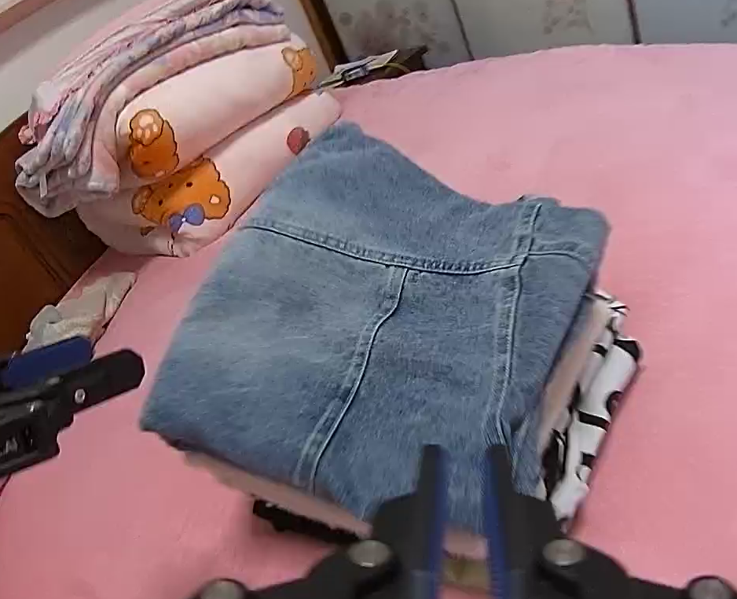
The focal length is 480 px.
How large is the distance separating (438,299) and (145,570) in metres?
0.435

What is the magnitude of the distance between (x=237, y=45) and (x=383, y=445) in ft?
3.415

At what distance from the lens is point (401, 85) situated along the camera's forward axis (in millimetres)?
1297

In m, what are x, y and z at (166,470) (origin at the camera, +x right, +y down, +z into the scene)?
(-0.257, 0.201, 0.531)

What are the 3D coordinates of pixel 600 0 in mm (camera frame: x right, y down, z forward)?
(786, -1138, 1379)

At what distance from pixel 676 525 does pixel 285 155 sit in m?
1.064

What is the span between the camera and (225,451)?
0.274 metres

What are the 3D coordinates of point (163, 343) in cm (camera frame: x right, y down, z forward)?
(-34.9, 6.6, 75.6)

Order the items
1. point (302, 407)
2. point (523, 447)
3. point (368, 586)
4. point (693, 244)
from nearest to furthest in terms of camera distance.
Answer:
point (368, 586)
point (523, 447)
point (302, 407)
point (693, 244)

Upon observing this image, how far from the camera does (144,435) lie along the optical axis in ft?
1.979

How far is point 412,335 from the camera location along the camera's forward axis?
0.301 meters

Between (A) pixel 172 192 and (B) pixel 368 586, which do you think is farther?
(A) pixel 172 192

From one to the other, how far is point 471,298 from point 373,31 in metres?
2.062

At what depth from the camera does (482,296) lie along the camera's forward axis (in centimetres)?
29.8

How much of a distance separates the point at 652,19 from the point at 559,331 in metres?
1.758

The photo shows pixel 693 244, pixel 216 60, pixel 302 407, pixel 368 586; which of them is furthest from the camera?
pixel 216 60

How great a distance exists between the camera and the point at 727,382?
31.0 cm

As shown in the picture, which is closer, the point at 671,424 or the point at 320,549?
the point at 671,424

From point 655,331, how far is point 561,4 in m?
1.652

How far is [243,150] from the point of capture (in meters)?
1.022

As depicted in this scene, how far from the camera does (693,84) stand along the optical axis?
70.2cm

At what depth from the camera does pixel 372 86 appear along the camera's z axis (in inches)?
55.78

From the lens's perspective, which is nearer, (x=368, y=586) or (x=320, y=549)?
(x=368, y=586)
